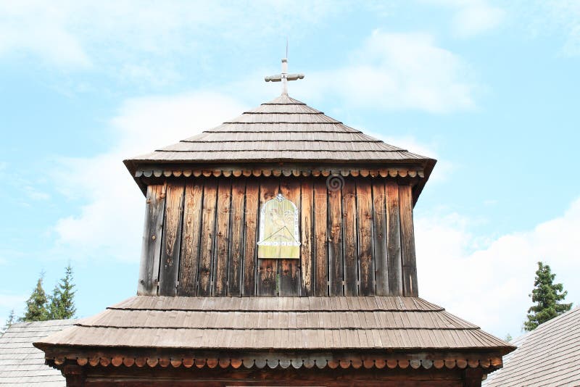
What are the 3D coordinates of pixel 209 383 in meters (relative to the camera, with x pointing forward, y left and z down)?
(7.80, 1.02, 2.41)

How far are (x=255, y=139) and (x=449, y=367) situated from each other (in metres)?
4.72

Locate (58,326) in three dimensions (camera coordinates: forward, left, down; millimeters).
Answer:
(21125, 7961, 4572)

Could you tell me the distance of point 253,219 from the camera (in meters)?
9.27

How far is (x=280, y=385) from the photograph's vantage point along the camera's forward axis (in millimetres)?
7801

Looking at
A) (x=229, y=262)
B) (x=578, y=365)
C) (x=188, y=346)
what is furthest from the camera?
(x=578, y=365)

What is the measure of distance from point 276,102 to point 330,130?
5.45 ft

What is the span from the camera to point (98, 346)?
7.39 m

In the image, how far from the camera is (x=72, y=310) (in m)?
37.8

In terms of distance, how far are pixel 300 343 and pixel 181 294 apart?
7.21ft

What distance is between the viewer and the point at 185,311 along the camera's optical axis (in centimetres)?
830

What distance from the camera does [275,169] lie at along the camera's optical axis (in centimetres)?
930

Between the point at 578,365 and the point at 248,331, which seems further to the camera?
the point at 578,365

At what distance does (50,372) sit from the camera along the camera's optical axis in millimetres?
18156

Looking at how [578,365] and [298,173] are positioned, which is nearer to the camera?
[298,173]

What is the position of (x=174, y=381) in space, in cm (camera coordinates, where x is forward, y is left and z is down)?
(785, 148, 240)

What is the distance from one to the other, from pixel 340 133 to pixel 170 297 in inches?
154

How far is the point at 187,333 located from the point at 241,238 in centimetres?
191

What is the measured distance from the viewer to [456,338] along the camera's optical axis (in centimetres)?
751

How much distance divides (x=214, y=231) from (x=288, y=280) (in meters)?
1.35

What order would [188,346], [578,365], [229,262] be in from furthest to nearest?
[578,365] > [229,262] > [188,346]

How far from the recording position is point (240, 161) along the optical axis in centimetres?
929

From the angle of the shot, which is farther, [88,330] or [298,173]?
[298,173]
